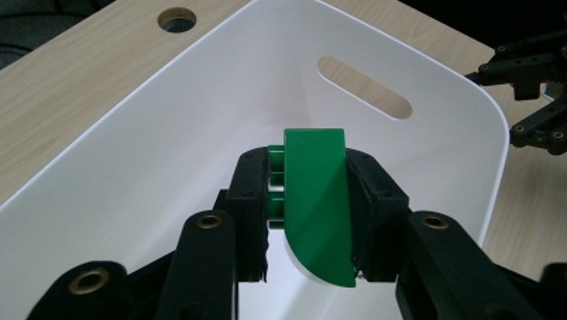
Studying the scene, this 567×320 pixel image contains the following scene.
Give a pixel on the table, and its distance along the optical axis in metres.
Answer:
[177,19], 0.406 metres

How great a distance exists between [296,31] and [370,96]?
0.554ft

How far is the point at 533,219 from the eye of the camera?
322 mm

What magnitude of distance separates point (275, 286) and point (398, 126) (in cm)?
16.7

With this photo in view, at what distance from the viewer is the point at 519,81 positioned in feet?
0.865

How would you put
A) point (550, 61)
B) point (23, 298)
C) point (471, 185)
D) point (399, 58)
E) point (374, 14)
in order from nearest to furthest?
1. point (23, 298)
2. point (471, 185)
3. point (399, 58)
4. point (550, 61)
5. point (374, 14)

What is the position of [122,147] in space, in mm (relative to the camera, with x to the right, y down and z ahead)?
(-92, -7, 172)

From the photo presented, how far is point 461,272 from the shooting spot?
0.056 meters

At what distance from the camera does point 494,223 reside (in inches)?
12.39

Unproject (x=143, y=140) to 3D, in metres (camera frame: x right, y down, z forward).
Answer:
(-0.087, -0.012, 0.187)

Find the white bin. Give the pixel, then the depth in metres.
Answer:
(123, 175), 0.188 metres

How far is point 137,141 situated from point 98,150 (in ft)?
0.091

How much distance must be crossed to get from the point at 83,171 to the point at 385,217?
15.1 centimetres

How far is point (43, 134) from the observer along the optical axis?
29.9 cm

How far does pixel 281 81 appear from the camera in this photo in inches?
10.83

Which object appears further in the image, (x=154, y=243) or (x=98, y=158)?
(x=154, y=243)

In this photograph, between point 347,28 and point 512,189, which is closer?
point 347,28

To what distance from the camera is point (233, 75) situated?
0.234 meters

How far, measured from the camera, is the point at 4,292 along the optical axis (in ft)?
0.460
